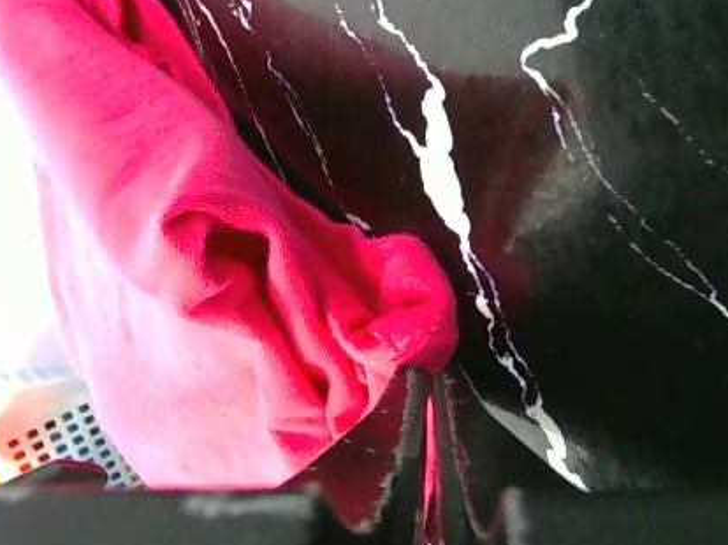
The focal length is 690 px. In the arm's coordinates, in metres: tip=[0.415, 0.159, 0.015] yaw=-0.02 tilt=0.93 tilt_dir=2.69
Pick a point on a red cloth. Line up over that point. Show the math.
Red cloth: pixel (241, 327)
Where the gripper would land: (445, 365)
Error right in the picture: about -0.026 m
Error up in the picture: about 0.011 m
Picture right, in the arm's axes = (cos(yaw), sin(yaw)) = (cos(-0.02), sin(-0.02)) = (1.000, -0.020)
Picture up, in the arm's axes = (-sin(yaw), cos(yaw)) = (0.020, 1.000)
Move = error right * picture right + error up * picture up = -0.026 * (1.000, -0.020) + 0.011 * (0.020, 1.000) = (-0.026, 0.012) m
Target = tip + move = (0.415, 0.159) + (-0.026, 0.012) = (0.389, 0.171) m
Distance to move = sqrt((-0.026)^2 + 0.012^2) = 0.029 m
Lined up already (within 0.02 m)? 0.029 >= 0.02, so no
